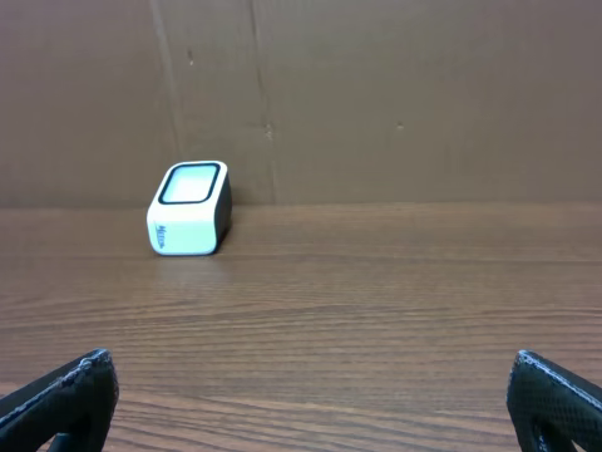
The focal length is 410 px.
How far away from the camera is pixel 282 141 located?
0.614 metres

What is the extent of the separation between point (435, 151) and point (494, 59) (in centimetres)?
13.7

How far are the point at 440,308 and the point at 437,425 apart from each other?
13.0 cm

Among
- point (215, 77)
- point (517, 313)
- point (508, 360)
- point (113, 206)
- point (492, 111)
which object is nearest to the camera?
point (508, 360)

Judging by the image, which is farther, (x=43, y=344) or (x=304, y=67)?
(x=304, y=67)

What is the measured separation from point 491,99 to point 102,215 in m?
0.623

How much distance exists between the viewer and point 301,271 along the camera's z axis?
47.2 centimetres

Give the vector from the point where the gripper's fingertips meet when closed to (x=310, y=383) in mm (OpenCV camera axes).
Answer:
(6, 91, 229)

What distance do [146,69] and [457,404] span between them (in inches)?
23.26

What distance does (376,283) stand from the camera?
437 mm

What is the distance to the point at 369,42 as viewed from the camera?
533mm

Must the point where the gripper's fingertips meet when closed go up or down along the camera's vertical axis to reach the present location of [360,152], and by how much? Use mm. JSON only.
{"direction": "up", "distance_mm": 143}

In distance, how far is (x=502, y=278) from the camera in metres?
0.422

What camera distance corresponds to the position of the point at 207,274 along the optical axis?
0.486 meters

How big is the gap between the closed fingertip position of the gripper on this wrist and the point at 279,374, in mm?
257

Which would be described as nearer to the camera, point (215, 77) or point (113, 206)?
point (215, 77)

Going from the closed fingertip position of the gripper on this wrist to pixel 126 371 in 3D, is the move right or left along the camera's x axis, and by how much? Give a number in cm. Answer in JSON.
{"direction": "left", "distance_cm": 15.4}

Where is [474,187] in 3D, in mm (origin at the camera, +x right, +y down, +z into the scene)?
(255, -56, 588)

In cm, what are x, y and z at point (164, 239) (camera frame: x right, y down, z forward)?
(-17.3, 1.7, 52.3)

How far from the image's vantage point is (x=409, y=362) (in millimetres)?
333

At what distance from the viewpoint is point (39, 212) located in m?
0.723

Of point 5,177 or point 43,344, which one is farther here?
point 5,177

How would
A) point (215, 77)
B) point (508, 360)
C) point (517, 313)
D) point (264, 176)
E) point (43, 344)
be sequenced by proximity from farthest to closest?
point (264, 176)
point (215, 77)
point (43, 344)
point (517, 313)
point (508, 360)

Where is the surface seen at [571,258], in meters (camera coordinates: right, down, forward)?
(0.301, 0.036, 0.443)

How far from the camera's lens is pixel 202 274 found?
1.599 ft

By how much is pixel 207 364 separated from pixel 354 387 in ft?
0.421

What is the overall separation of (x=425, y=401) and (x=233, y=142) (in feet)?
1.522
